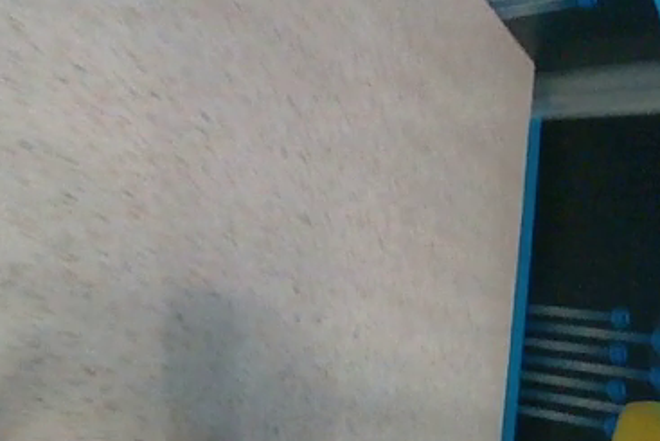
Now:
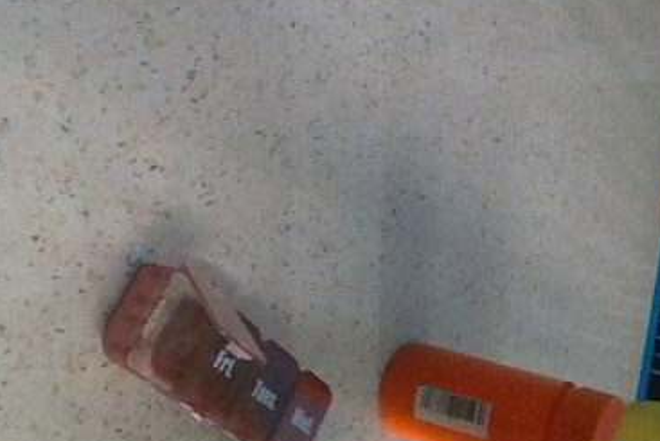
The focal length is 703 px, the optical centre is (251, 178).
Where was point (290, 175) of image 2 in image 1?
[36, 304]
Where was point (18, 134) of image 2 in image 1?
out of view
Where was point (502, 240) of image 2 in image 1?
[322, 318]
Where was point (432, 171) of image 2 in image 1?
[225, 266]
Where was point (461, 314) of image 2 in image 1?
[277, 404]
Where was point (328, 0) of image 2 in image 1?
[71, 113]
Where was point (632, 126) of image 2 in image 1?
[469, 177]
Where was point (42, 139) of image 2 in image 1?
out of view
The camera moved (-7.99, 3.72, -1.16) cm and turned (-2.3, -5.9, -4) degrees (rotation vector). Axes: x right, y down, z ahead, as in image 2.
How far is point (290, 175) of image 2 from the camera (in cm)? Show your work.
Same point in image 1: (36, 304)
Lens distortion: small
With the camera's turn undone = (36, 304) rotated by (2.3, 5.9, 4) degrees = (107, 260)
Parallax in x = 107 - 290 = -183 px
Pixels from centre = 107 - 251 = -144 px
Depth = (focal length * move right - pixels from centre * move ahead) / parallax = (703 * (-7.99) - (-144) * (-1.16)) / (-183) = (-5616.97 - 167.04) / (-183) = -5784.01 / (-183) = 31.6 cm
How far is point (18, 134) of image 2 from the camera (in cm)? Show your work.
Same point in image 1: out of view, so can't triangulate
Depth by eye ~ 22.3 cm
